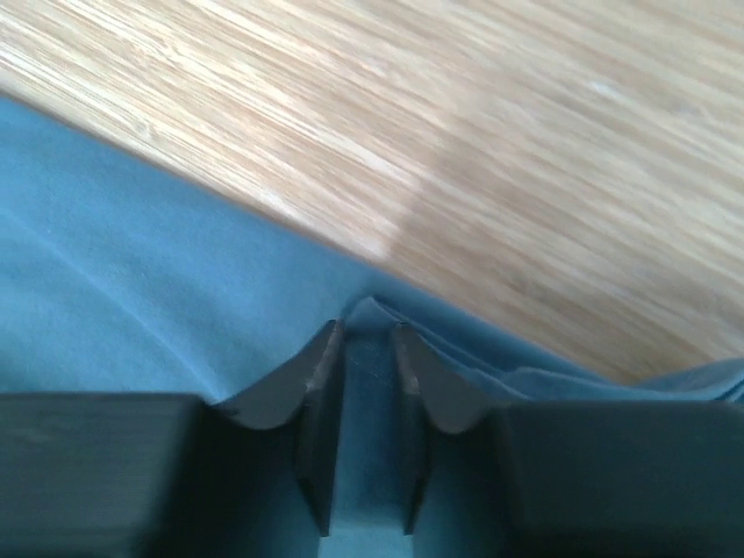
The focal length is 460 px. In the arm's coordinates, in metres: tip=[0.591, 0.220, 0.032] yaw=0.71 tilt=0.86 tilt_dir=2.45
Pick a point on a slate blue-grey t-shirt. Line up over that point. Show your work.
Slate blue-grey t-shirt: pixel (140, 302)
Where the gripper would land: (367, 331)
Error right in the image ~ -0.086 m
Error up in the image ~ 0.008 m
Image right, in the arm's axes = (cos(yaw), sin(yaw)) = (cos(0.71), sin(0.71)) = (0.758, 0.652)
Image up, in the arm's axes = (-sin(yaw), cos(yaw)) = (-0.652, 0.758)
Move = error right * image right + error up * image up = -0.086 * (0.758, 0.652) + 0.008 * (-0.652, 0.758) = (-0.070, -0.050) m
Goal = tip + move = (0.591, 0.220) + (-0.070, -0.050) = (0.521, 0.170) m
Distance to move = sqrt((-0.070)**2 + (-0.050)**2) = 0.086 m
Lined up to begin with (within 0.02 m)? 0.086 >= 0.02, so no
